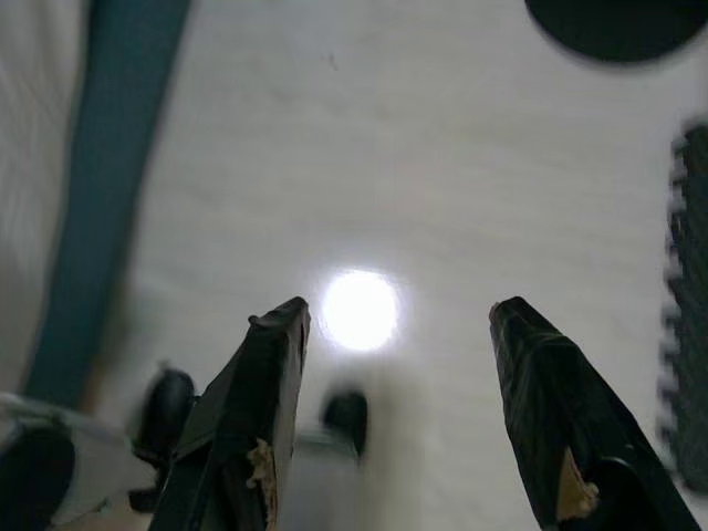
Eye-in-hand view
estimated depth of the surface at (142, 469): 48.8 centimetres
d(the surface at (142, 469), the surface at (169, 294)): 33.1 centimetres
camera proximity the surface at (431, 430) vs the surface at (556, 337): the surface at (556, 337)
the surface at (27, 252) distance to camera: 49.4 centimetres
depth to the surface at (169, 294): 76.0 centimetres
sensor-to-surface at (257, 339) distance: 8.4 centimetres
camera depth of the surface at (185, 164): 80.9 centimetres
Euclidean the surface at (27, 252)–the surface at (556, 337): 57.2 centimetres
